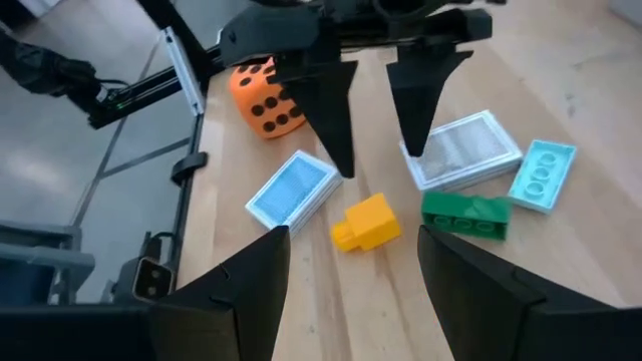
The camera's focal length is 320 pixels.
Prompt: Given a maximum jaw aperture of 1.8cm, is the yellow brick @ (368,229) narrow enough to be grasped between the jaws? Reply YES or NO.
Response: NO

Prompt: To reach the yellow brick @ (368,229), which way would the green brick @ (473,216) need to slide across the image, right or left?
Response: left

